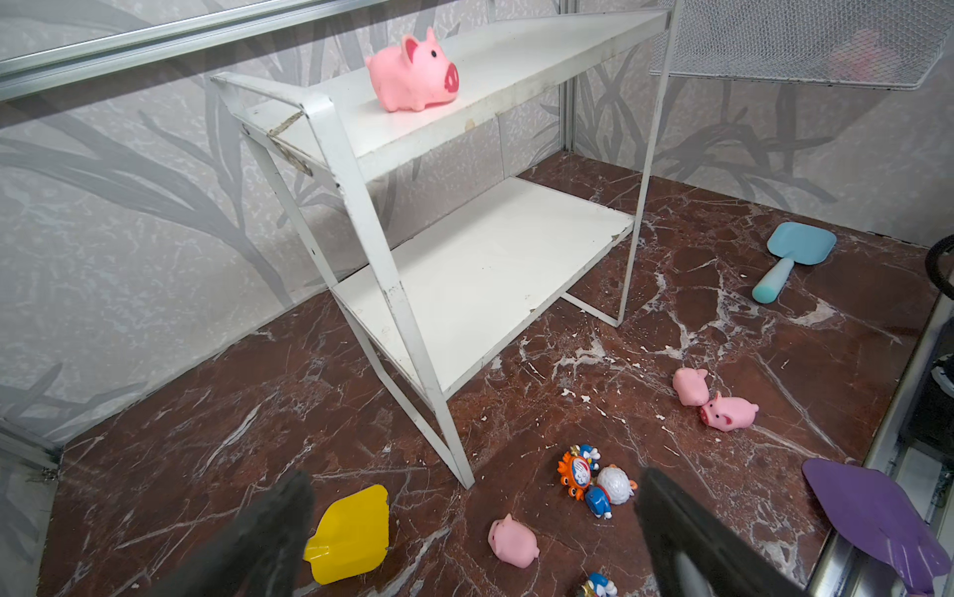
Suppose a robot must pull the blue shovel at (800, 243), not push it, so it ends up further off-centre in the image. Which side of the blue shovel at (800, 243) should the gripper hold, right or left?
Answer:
Right
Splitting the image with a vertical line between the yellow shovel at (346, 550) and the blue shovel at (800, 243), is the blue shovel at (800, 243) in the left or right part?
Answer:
Right
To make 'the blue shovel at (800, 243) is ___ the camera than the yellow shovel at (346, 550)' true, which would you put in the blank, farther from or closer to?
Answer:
Farther from
